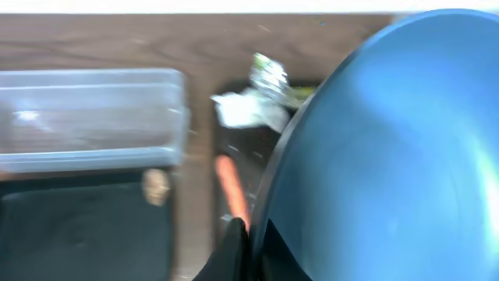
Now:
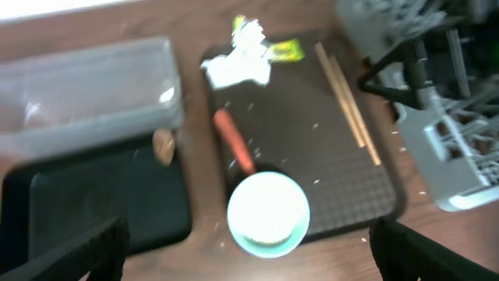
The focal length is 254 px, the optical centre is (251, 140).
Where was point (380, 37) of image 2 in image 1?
hidden
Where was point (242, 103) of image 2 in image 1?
[250, 149]
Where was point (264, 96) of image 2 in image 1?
[275, 144]
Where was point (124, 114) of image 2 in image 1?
[115, 151]
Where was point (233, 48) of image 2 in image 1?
[249, 85]
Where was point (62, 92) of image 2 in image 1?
[58, 105]
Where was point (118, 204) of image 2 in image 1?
[92, 244]
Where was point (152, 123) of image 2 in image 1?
[145, 161]
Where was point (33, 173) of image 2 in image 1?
[6, 192]
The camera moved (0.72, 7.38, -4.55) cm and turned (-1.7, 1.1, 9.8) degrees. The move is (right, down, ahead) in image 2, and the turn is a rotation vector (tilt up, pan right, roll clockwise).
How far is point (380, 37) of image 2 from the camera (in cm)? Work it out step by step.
In image 1: hidden, so can't triangulate
Depth ~ 46.5 cm
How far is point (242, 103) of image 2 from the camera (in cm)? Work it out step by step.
In image 1: (250, 149)
Lens distortion: small
Corrected for the turn = (250, 149) rotated by (1.7, -1.1, -9.8) degrees = (246, 142)
Disparity in y = 142 - 103 = 39 px
Pixels from centre = 142 - 140 = 2 px
Depth = (focal length * move down - pixels from centre * move ahead) / disparity = (254 * 7.38 - 2 * (-4.55)) / 39 = (1874.52 - (-9.1)) / 39 = 1883.62 / 39 = 48.3 cm
